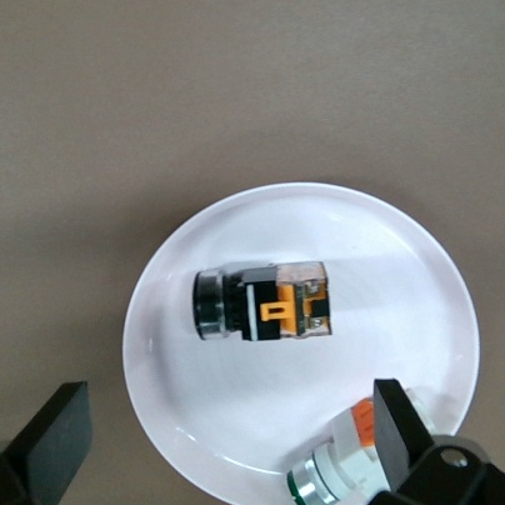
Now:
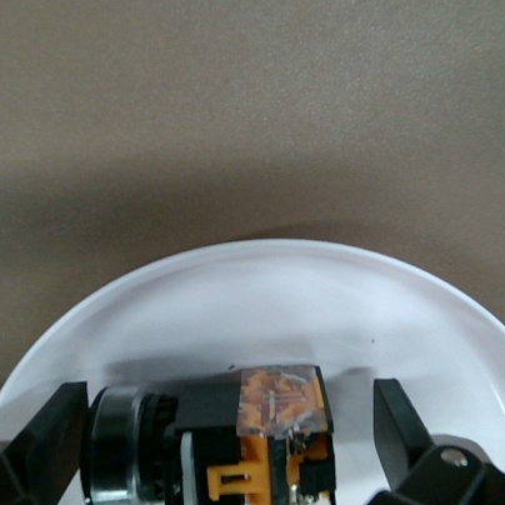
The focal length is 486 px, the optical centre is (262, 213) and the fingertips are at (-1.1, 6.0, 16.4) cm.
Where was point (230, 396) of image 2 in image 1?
[272, 271]
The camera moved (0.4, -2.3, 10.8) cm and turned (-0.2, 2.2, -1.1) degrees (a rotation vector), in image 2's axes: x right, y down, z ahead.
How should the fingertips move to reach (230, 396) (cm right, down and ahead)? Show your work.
Same point in image 1: (272, 271)
Lens distortion: small
With the camera's turn undone = (272, 271) rotated by (0.2, -2.2, 1.1) degrees = (252, 269)
Shift in y = 269 - 396 = -127 px
Pixels from centre = 269 - 213 = 56 px
Depth = (focal length * move down - pixels from centre * move ahead) / shift = (486 * (-2.3) - 56 * 10.8) / (-127) = (-1117.8 - 604.8) / (-127) = -1722.6 / (-127) = 13.6 cm
Right of the camera = (x - centre x) * depth / focal length = (230 - 262) * 13.6 / 486 = -0.9 cm
Down from the camera = (y - centre y) * depth / focal length = (396 - 213) * 13.6 / 486 = 5.1 cm
From the fingertips = (right, down, depth) - fingertips = (-0.9, 5.1, 13.6) - (-1.1, 6.0, 16.4) = (0.2, -0.9, -2.8) cm
Between the fingers? maybe
